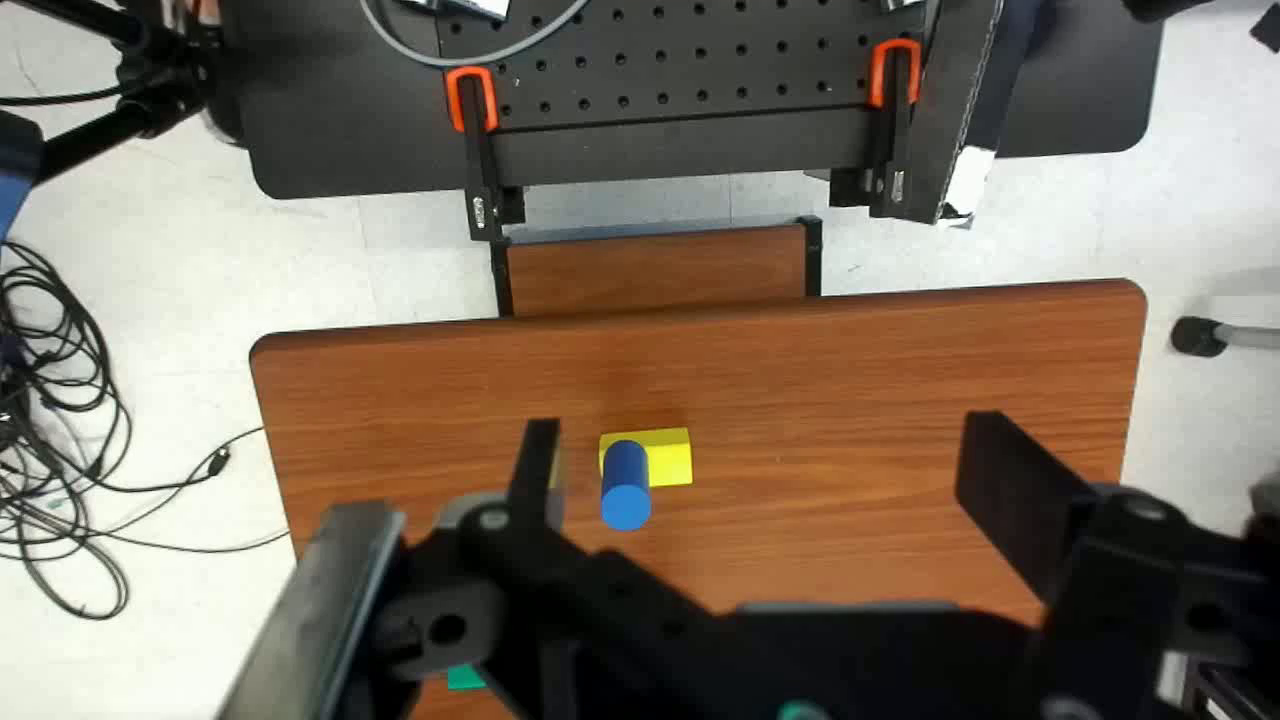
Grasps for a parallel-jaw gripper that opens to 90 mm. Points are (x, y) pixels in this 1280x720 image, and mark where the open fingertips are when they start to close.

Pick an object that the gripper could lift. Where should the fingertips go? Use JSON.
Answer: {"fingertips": [[584, 477], [666, 483]]}

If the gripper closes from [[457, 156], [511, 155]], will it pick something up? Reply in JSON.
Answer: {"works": true}

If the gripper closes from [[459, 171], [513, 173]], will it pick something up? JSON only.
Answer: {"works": true}

